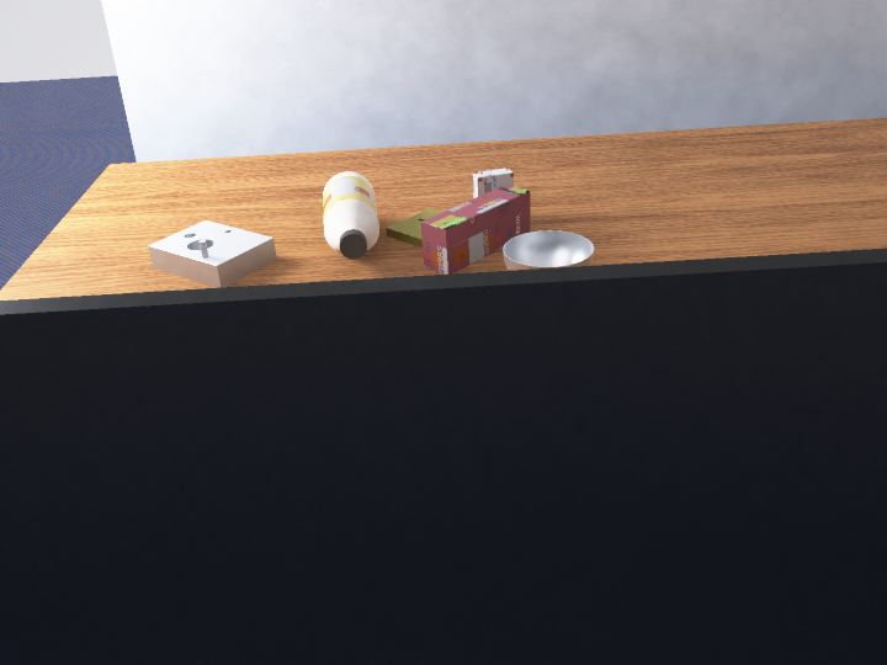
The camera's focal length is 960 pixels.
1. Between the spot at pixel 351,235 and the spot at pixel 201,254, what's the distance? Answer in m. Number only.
0.169
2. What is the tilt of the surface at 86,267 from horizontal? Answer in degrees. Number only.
0
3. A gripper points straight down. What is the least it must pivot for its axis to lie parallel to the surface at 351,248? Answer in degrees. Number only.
0
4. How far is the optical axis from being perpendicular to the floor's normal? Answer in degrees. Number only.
29
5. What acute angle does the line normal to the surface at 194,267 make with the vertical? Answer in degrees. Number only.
90
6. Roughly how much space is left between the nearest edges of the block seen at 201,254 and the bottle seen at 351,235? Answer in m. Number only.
0.057
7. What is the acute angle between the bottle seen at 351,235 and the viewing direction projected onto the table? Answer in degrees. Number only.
5
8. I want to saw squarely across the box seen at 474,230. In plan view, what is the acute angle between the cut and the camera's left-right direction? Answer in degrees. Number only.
45
